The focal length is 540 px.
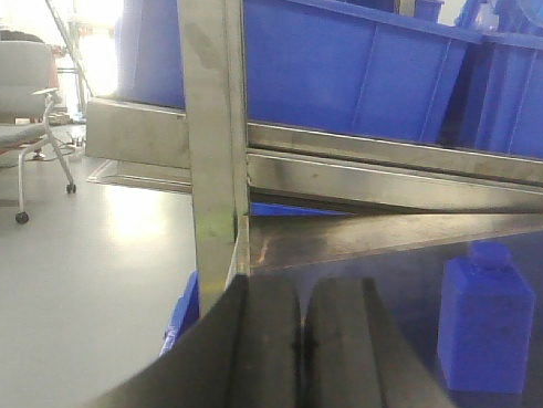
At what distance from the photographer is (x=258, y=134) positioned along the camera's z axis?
0.648m

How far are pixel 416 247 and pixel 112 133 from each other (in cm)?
36.7

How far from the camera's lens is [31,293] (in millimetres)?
1942

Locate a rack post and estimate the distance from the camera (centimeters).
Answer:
(213, 112), 59.1 centimeters

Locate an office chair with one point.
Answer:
(8, 101)

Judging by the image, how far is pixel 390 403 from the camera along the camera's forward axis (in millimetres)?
74

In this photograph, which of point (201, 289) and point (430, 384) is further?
point (201, 289)

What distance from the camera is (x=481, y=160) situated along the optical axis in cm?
66.2

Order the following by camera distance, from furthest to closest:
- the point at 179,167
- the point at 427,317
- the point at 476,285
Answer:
the point at 179,167 > the point at 427,317 > the point at 476,285

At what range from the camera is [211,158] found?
0.604m

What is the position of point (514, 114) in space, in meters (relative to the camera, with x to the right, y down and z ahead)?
(0.304, -0.112, 0.676)

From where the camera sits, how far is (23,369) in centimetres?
153.3

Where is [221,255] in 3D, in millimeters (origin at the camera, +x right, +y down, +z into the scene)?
(-58, 61, 643)

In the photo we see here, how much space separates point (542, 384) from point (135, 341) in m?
1.473

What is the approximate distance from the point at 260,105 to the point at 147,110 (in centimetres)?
14.6

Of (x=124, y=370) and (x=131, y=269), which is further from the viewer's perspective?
(x=131, y=269)

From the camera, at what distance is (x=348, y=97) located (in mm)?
715

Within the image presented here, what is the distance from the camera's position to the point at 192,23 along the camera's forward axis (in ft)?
1.833

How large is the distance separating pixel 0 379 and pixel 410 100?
4.359 feet
